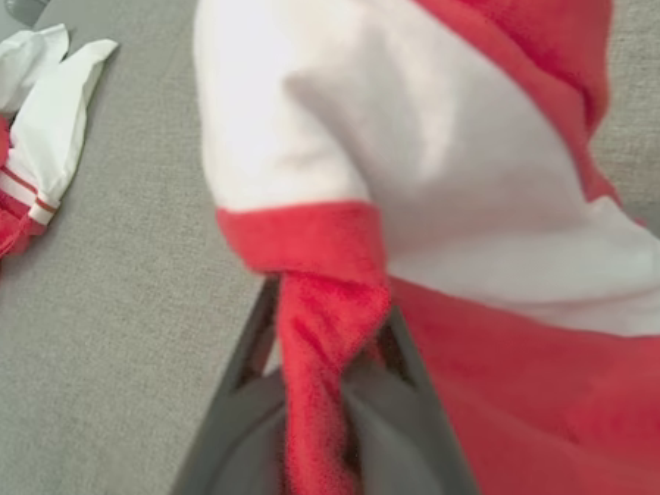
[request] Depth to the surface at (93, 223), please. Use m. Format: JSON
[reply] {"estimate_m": 0.404}
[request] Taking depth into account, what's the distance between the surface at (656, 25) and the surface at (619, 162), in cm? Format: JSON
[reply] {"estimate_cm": 4.8}
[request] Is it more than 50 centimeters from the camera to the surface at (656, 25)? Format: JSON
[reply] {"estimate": false}
